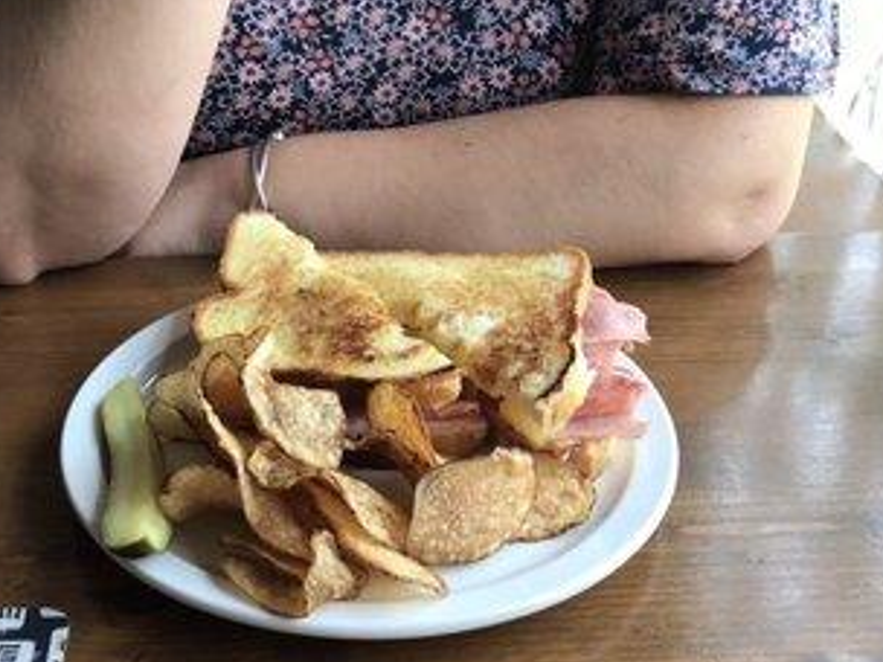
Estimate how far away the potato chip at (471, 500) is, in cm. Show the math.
Edge pixels: (411, 507), (532, 506)
Physical size ≈ 6.2 cm
Size in pixels = √((532 − 411)² + (507 − 506)²) = 121 px
Focal length ≈ 1340 px
Depth = focal length × physical size / size in pixels = 1340 × 6.2 / 121 = 68.7 cm
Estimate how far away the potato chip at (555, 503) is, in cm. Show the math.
Edge pixels: (545, 453), (545, 540)
Physical size ≈ 4.6 cm
Size in pixels = 540 − 453 = 87 px
Depth = focal length × physical size / size in pixels = 1340 × 4.6 / 87 = 70.9 cm
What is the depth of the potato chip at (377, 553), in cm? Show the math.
Edge pixels: (307, 486), (439, 595)
Physical size ≈ 8.5 cm
Size in pixels = √((439 − 307)² + (595 − 486)²) = 171 px
Depth = focal length × physical size / size in pixels = 1340 × 8.5 / 171 = 66.6 cm
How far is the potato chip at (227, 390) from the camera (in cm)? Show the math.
Edge pixels: (221, 352), (235, 430)
Physical size ≈ 4.3 cm
Size in pixels = √((235 − 221)² + (430 − 352)²) = 79 px
Depth = focal length × physical size / size in pixels = 1340 × 4.3 / 79 = 72.9 cm
